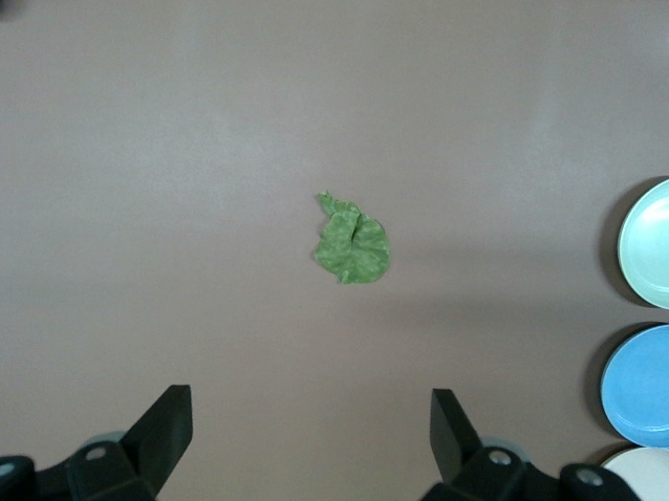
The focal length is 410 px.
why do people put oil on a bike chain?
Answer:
it cuts down friction and helps keep the chain from rusting.
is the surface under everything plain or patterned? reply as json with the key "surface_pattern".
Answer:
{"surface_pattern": "plain"}
What depth would a depth sensor at the camera report for the lettuce near (352, 240)? Use mm. No need to be exact. Spell it out.
Answer:
Five hundred ninety-eight millimetres
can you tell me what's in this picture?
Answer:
a green leaf lies on a plain greyish surface, with three round dishes partly in view on the right and the black gripper's fingers at the bottom.
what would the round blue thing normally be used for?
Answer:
serving or holding food
Check whether the distance from the camera to the point at (393, 21) is below 1100 millimetres.
Answer:
Yes
